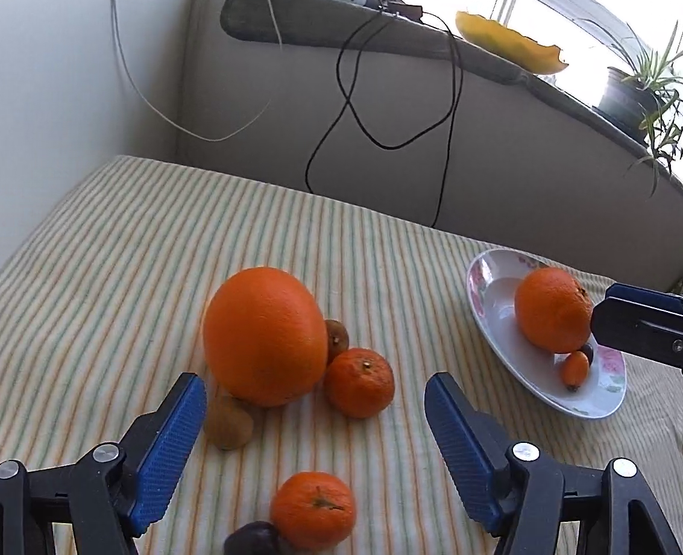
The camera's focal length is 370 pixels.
**Question:** How far is the point at (408, 554) from where the picture was taken? Answer in a sentence.
**Answer:** I'd say 14.2 cm.

**Question:** what depth is the point at (549, 430) at
Tell me briefly.
**Answer:** About 22.4 cm.

**Question:** Camera-to-point at (140, 77) range? Tell me briefly.
**Answer:** 32.5 cm.

**Question:** Measure the point at (140, 77) to the point at (549, 430), straight line. Tell me briefly.
**Answer:** Around 51.1 cm.

**Question:** what is distance of the point at (103, 379) to the camera
Tell me briefly.
**Answer:** Around 16.4 cm.

**Question:** Estimate how far from the lens the point at (530, 109) is. Tell me briefly.
**Answer:** 46.7 cm from the camera.

**Question:** Who is nearer to the camera, the point at (489, 279) or the point at (568, 379)? Answer in a sentence.
**Answer:** The point at (568, 379) is closest.

